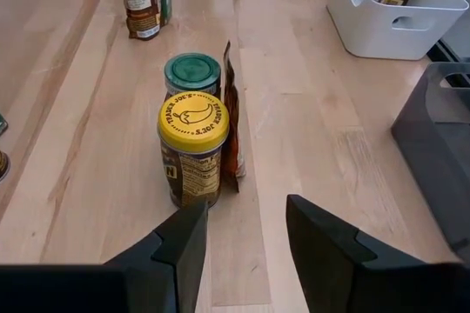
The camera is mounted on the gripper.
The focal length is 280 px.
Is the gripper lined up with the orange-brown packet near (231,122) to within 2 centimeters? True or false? true
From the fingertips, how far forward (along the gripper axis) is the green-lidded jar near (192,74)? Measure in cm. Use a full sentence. Only counting the approach direction, the green-lidded jar near (192,74) is forward of the fingertip plane by 12.9 centimeters.
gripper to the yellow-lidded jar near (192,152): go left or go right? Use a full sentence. The side of the gripper that the yellow-lidded jar near (192,152) is on is the left.
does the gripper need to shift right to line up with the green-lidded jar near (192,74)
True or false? false
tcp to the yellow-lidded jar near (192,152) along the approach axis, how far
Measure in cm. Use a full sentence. For the fingertips to be even with the yellow-lidded jar near (192,152), the arm must advance 7.9 centimeters.
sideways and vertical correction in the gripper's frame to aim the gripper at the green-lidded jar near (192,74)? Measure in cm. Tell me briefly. The gripper should go 3.2 centimeters left and 4.0 centimeters up.
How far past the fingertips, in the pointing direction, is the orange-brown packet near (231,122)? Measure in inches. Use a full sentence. Counting only the direction the gripper points, the orange-brown packet near (231,122) is ahead of the jaw tips by 3.9 inches.
